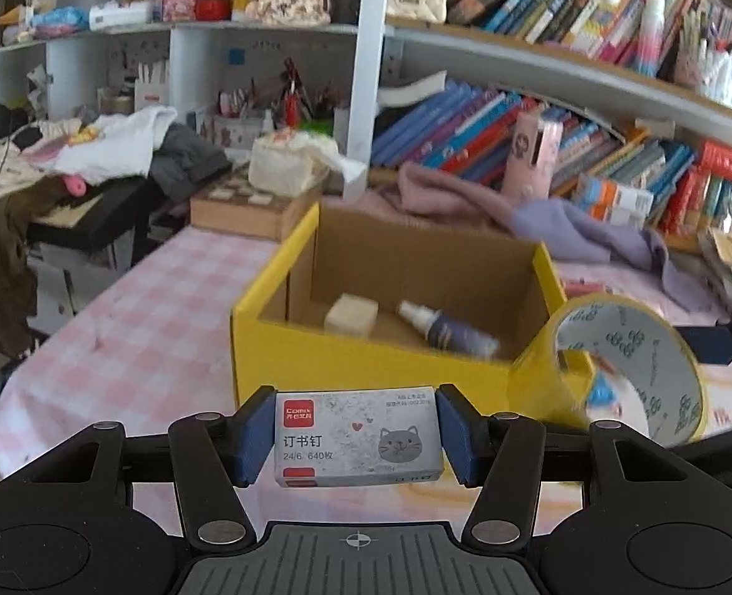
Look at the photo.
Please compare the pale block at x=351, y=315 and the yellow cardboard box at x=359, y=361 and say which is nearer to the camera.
the yellow cardboard box
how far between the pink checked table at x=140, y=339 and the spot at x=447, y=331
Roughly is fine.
308 millimeters
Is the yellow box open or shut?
Open at the top
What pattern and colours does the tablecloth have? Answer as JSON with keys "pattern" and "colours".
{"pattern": "checked", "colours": ["pink", "white"]}
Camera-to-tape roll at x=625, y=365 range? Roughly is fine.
215 millimeters
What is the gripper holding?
It is holding a small Comix box of staples with a cat face on it.
